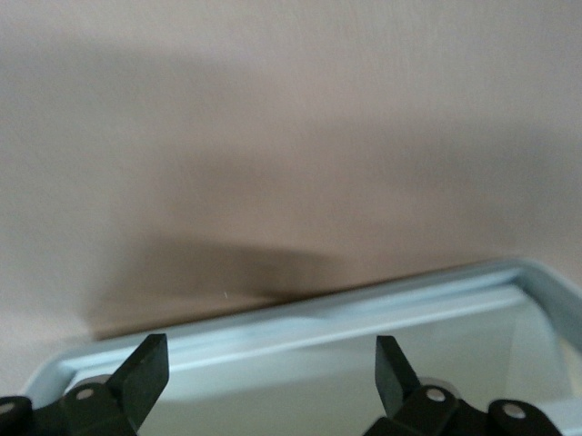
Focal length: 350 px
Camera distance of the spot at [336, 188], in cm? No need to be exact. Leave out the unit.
18

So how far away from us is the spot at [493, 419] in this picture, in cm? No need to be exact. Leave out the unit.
10

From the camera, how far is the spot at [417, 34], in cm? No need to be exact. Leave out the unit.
15

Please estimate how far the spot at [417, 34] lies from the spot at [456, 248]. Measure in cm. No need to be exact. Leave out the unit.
11

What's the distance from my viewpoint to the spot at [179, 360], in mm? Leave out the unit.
191

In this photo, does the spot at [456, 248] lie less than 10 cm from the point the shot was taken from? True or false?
false

